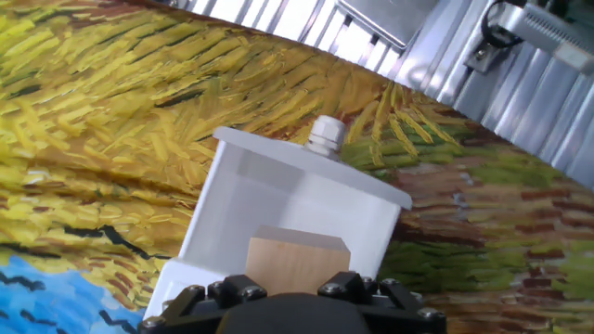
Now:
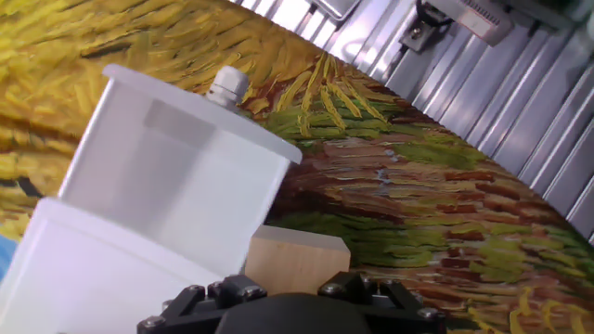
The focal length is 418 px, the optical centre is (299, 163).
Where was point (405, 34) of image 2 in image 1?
[469, 57]
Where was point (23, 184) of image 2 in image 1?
[108, 232]
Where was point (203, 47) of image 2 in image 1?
[272, 87]
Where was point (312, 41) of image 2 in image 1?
[376, 71]
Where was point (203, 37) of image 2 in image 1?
[271, 78]
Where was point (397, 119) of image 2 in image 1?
[469, 141]
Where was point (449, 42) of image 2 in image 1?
[513, 59]
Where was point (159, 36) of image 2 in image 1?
[229, 81]
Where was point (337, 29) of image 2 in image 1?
[400, 56]
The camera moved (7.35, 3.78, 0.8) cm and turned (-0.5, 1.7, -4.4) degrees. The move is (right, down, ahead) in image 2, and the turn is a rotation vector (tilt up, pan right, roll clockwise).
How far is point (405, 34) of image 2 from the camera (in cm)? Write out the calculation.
Same point in image 1: (469, 57)
Lens distortion: small
Without the rotation = (469, 57) rotated by (0.5, -1.7, 4.4) degrees = (463, 67)
Disparity in x = 463 - 405 = 58 px
Pixels from centre = 463 - 299 = 164 px
Depth = (focal length × move right - pixels from centre × move ahead) / disparity = (418 × 7.35 - 164 × 0.8) / 58 = (3072.3 - 131.2) / 58 = 2941.1 / 58 = 50.7 cm
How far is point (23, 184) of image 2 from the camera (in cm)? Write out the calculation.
Same point in image 1: (108, 232)
Lens distortion: small
Without the rotation = (108, 232) rotated by (0.5, -1.7, 4.4) degrees = (88, 214)
Disparity in x = 88 - 23 = 65 px
Pixels from centre = 88 - 299 = -211 px
Depth = (focal length × move right - pixels from centre × move ahead) / disparity = (418 × 7.35 - (-211) × 0.8) / 65 = (3072.3 - (-168.8)) / 65 = 3241.1 / 65 = 49.9 cm
